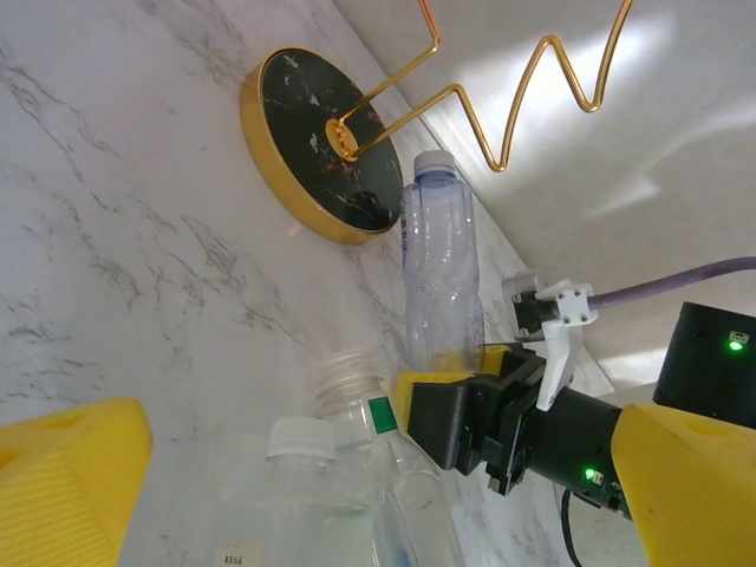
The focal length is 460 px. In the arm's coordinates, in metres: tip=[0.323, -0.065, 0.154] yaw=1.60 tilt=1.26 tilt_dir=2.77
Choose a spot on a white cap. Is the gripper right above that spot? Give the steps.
White cap: at (295, 436)
Where the gripper would land: (90, 482)
Offset right in the picture: about 0.069 m
Offset up in the picture: about 0.026 m
Picture right, in the arm's axes = (cos(yaw), sin(yaw)) = (cos(1.60), sin(1.60)) = (-0.029, 1.000)
Picture up, in the arm's axes = (-sin(yaw), cos(yaw)) = (-1.000, -0.029)
Move = offset right * picture right + offset up * picture up = 0.069 * (-0.029, 1.000) + 0.026 * (-1.000, -0.029) = (-0.028, 0.068) m
Goal = tip + move = (0.323, -0.065) + (-0.028, 0.068) = (0.295, 0.003) m
Distance to move = sqrt((-0.028)^2 + 0.068^2) = 0.074 m
Lined up (within 0.02 m)? 0.074 >= 0.02, so no
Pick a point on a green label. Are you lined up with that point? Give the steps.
Green label: at (382, 412)
Where the gripper would land: (90, 482)
Offset right in the picture: about 0.120 m
Offset up in the picture: about 0.048 m
Picture right, in the arm's axes = (cos(yaw), sin(yaw)) = (cos(1.60), sin(1.60)) = (-0.029, 1.000)
Picture up, in the arm's axes = (-sin(yaw), cos(yaw)) = (-1.000, -0.029)
Move = offset right * picture right + offset up * picture up = 0.120 * (-0.029, 1.000) + 0.048 * (-1.000, -0.029) = (-0.051, 0.119) m
Goal = tip + move = (0.323, -0.065) + (-0.051, 0.119) = (0.272, 0.054) m
Distance to move = sqrt((-0.051)^2 + 0.119^2) = 0.129 m
Lined up (within 0.02 m)? 0.129 >= 0.02, so no
